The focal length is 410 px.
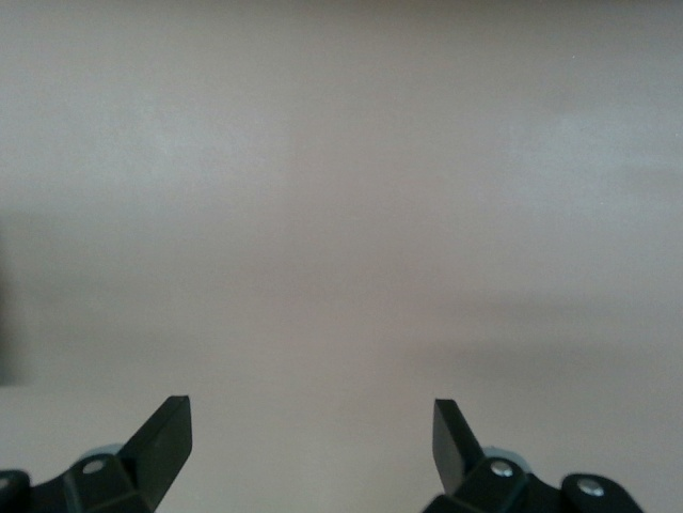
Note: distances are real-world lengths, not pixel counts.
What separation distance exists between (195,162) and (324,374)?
13.34 inches

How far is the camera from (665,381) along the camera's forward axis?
1.877 feet

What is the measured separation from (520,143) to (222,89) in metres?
0.398

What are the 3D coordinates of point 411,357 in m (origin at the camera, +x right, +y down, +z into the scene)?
(0.094, 0.138, 0.576)

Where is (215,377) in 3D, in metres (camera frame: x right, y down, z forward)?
(-0.183, 0.170, 0.584)

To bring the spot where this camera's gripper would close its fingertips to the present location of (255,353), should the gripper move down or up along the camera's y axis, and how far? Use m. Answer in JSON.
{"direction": "down", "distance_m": 0.073}

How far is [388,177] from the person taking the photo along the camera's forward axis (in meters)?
0.549

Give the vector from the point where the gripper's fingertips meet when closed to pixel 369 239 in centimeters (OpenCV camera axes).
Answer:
(4.5, -8.4, 39.5)

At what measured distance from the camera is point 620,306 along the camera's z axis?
0.562 metres

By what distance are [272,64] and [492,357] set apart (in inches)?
19.42

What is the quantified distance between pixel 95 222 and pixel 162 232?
0.094 metres

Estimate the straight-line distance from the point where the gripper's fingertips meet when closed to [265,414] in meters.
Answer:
0.467

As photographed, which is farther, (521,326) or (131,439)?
(521,326)

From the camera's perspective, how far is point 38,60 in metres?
0.540

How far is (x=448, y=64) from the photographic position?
0.531 metres

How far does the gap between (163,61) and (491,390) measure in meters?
0.629

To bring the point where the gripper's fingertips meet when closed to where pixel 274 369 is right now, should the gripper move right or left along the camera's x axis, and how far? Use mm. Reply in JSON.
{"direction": "left", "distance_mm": 87}

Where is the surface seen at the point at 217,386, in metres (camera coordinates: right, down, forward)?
(-0.181, 0.182, 0.585)

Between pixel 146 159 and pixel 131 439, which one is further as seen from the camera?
pixel 146 159

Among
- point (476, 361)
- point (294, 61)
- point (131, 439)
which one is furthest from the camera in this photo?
point (476, 361)

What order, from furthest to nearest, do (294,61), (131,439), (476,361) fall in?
(476,361), (294,61), (131,439)

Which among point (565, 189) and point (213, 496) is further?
point (213, 496)

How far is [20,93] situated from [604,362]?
2.868ft

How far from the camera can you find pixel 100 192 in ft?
1.830

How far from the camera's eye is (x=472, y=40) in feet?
1.728

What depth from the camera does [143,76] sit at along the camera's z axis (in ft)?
1.770

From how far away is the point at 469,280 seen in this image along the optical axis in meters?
0.562
